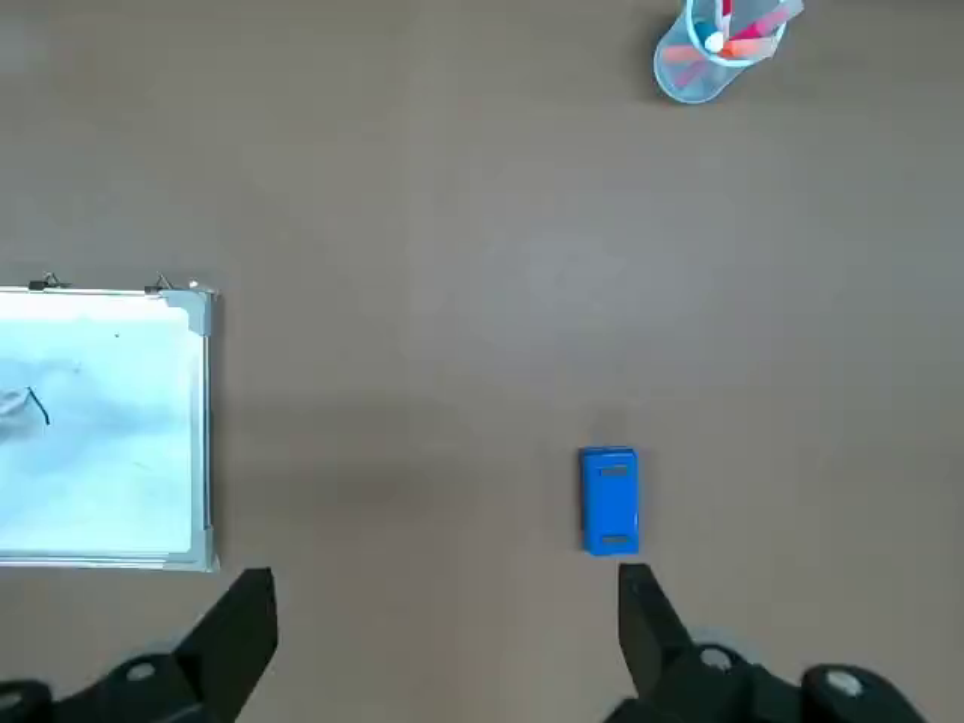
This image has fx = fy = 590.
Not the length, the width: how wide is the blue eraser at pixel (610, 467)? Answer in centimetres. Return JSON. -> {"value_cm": 5.6}
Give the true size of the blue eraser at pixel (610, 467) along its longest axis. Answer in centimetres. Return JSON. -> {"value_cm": 11.0}
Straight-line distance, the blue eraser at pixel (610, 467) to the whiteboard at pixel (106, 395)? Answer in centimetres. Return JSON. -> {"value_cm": 53.1}
